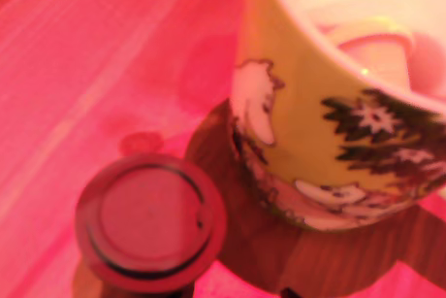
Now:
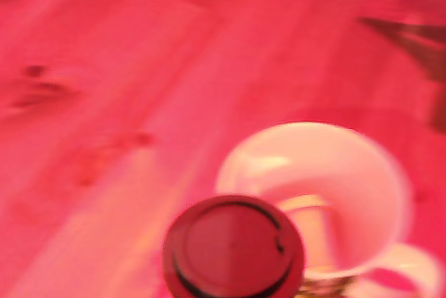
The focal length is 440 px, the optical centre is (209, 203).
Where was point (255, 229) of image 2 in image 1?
moved
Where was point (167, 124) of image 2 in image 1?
out of view
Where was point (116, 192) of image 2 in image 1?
[47, 14]
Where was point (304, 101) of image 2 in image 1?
out of view
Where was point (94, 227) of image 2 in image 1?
[7, 65]
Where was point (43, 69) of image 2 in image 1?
out of view
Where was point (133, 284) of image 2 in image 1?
[72, 160]
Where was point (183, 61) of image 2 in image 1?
out of view
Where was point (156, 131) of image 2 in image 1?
out of view
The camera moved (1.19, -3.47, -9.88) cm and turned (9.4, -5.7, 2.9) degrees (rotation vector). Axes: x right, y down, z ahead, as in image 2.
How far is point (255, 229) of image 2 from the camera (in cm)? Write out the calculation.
Match in image 1: it moved, so can't triangulate
Depth by eye ≈ 10.0 cm
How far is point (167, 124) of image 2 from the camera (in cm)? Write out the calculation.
Match in image 1: out of view, so can't triangulate
Depth by eye ≈ 32.1 cm
